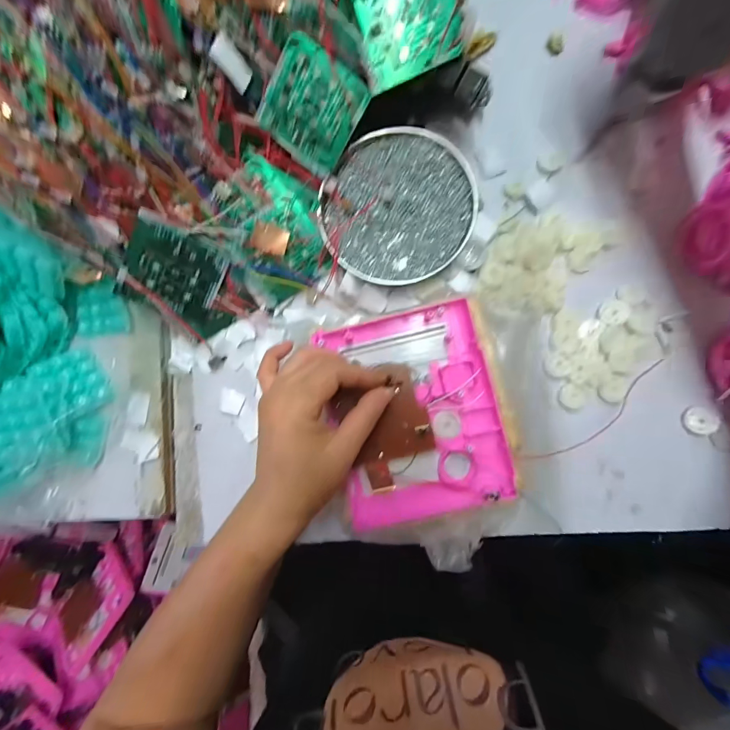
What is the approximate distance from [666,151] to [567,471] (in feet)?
0.983

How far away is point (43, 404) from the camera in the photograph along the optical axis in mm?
283

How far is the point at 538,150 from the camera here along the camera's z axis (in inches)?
12.39

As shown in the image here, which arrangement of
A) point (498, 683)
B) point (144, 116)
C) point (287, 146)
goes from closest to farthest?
point (498, 683) → point (144, 116) → point (287, 146)

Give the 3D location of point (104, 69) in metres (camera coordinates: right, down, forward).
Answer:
(-0.174, -0.197, 0.231)

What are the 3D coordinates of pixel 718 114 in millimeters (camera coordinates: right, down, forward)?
(318, -226, 311)

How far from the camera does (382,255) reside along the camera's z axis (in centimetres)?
31.9

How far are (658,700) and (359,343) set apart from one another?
2.387 ft

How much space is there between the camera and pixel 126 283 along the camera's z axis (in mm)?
284

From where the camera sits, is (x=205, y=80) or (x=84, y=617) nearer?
(x=205, y=80)

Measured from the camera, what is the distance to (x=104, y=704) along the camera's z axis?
246 mm

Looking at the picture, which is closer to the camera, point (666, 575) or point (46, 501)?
point (46, 501)

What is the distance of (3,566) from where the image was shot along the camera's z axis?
1.980ft

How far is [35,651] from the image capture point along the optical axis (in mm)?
581

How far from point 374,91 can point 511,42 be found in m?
0.155

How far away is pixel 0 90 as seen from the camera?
22.1 cm

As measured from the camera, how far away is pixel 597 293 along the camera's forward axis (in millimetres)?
312

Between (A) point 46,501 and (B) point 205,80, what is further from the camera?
(A) point 46,501

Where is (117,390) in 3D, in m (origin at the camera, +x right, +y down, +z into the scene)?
(-0.234, 0.024, 0.326)

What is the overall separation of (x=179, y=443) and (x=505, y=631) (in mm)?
339

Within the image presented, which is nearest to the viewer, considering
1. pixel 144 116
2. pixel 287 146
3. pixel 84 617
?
pixel 144 116

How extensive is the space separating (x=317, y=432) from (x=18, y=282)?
29.3cm

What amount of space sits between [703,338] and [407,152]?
32.0cm
